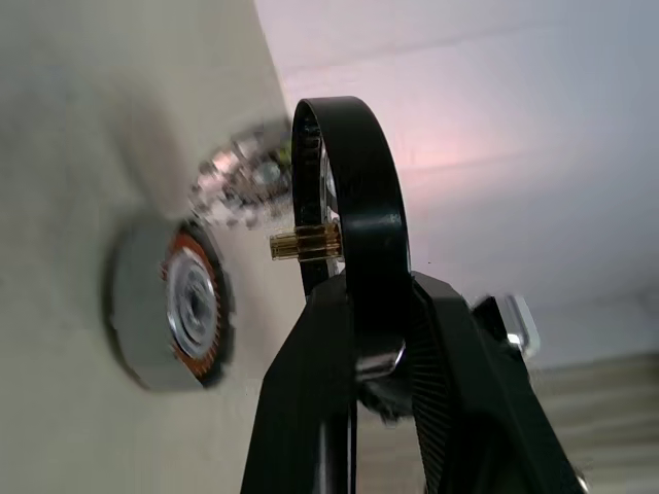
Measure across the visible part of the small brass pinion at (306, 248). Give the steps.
Physical size ≈ 1.1 cm
Edge pixels: (303, 226), (308, 262)
Apparent size = √((308 − 303)² + (262 − 226)²) = 36 px
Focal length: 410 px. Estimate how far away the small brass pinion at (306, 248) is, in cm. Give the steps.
Distance from the camera = focal length × physical size ÷ apparent size = 410 × 1.1 ÷ 36 = 12.5 cm
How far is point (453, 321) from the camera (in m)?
0.07
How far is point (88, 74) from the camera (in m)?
0.19
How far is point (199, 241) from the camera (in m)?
0.24
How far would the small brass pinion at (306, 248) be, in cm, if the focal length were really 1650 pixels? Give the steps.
Distance from the camera = focal length × physical size ÷ apparent size = 1650 × 1.1 ÷ 36 = 50.4 cm
